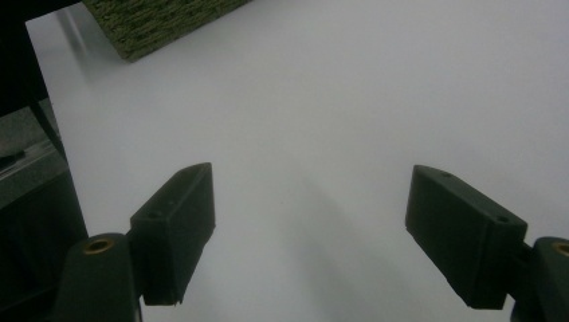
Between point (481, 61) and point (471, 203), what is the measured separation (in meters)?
0.222

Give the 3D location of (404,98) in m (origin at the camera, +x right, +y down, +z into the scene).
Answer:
(0.095, -0.049, 0.229)

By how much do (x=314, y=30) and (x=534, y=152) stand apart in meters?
0.212

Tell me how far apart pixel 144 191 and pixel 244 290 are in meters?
0.107

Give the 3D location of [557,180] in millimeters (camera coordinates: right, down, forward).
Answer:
(166, 12, 175)

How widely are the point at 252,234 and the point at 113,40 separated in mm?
246

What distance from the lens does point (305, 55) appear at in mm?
275

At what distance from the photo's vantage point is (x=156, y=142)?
9.38 inches

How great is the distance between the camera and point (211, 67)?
28.3cm

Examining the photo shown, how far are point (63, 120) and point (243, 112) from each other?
17.4 centimetres

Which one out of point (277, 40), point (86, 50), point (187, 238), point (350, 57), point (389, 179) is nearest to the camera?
point (187, 238)

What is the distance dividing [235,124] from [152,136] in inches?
2.81

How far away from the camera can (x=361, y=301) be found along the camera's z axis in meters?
0.154

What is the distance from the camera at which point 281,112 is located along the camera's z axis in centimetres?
23.8

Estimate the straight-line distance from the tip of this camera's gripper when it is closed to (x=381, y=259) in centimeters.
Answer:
8.6

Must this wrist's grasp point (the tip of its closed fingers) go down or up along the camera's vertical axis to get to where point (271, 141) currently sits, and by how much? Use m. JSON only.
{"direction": "up", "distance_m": 0.021}

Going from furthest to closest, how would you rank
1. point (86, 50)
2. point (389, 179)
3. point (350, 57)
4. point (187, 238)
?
point (86, 50)
point (350, 57)
point (389, 179)
point (187, 238)

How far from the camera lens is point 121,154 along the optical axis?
236 millimetres

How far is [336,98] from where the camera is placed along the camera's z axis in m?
0.239

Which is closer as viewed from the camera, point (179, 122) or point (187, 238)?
point (187, 238)

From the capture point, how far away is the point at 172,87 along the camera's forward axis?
274 mm

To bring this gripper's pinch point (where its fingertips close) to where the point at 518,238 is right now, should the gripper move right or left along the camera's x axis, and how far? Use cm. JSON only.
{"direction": "right", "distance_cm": 4.5}

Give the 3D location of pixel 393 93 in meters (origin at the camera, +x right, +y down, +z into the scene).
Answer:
(0.088, -0.054, 0.233)

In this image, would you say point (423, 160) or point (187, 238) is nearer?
point (187, 238)

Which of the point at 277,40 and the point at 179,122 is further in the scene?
the point at 277,40

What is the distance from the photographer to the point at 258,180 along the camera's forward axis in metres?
0.205

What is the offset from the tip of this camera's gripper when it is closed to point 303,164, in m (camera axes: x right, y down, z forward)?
(0.005, -0.004, 0.095)
